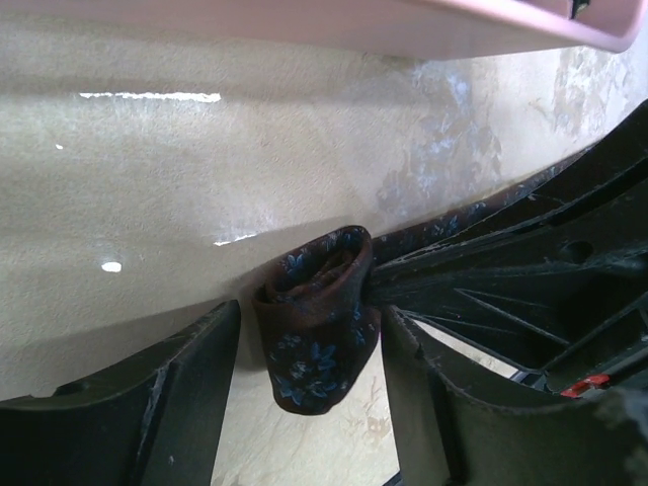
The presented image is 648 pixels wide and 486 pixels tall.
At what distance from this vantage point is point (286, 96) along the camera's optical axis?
15.3cm

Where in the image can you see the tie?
[322, 334]

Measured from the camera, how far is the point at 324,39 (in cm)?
14.1

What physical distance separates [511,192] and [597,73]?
185mm

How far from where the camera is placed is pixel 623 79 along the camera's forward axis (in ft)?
1.381

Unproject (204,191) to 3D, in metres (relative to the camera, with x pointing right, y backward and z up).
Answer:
(-0.044, -0.138, 0.019)

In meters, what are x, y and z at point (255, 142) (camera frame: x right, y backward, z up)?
(-0.028, -0.148, 0.039)

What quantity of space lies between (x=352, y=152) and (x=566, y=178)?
0.285 feet

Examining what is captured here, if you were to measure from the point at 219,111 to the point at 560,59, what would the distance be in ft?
0.977

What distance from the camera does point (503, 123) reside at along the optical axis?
268mm

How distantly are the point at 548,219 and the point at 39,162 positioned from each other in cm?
16.1

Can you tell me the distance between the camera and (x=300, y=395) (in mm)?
138

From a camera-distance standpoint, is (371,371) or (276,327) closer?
(276,327)

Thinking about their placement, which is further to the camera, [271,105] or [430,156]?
[430,156]

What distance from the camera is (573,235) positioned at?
0.420 ft

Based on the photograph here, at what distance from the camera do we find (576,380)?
148 mm

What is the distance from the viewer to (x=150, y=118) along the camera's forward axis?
0.401 feet

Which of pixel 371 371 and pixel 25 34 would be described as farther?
pixel 371 371
